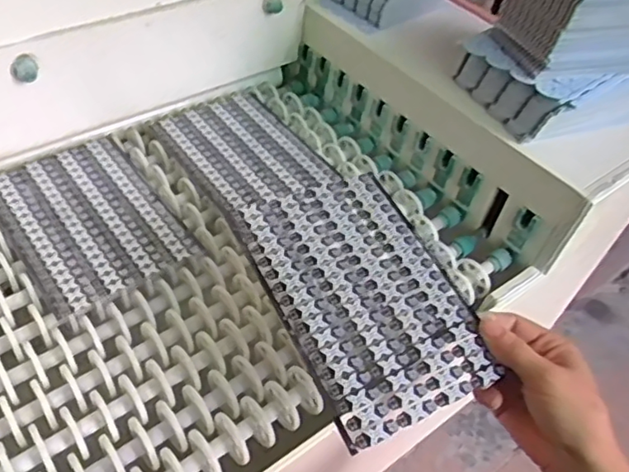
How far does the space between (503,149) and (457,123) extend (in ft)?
0.18

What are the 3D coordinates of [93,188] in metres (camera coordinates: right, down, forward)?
(-0.224, -0.049, 0.586)

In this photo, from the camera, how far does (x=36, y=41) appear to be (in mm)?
526

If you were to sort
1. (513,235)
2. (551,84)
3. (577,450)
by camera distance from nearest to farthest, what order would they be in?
(577,450)
(551,84)
(513,235)

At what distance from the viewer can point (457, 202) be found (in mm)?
658

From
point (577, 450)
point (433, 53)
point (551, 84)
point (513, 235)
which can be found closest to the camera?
point (577, 450)

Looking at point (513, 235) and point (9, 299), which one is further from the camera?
point (513, 235)

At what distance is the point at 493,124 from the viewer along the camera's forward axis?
0.60 metres

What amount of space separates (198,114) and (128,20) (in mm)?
143

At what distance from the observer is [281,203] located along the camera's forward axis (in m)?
0.47

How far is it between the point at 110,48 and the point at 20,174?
157mm

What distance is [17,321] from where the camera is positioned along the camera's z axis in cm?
49.8

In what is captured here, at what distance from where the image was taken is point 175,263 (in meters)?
0.54

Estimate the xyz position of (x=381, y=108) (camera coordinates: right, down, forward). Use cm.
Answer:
(7.9, -15.0, 69.5)

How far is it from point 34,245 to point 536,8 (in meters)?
0.50

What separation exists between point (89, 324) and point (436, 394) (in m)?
0.28

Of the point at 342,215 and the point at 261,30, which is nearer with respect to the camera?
the point at 342,215

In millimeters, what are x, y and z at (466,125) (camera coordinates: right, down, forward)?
(153, -112, 602)

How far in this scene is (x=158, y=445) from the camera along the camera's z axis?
44.1 centimetres

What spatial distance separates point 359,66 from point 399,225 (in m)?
0.28

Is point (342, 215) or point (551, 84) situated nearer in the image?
point (342, 215)

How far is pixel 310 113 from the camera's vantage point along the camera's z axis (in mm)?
731

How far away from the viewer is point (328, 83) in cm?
75.0
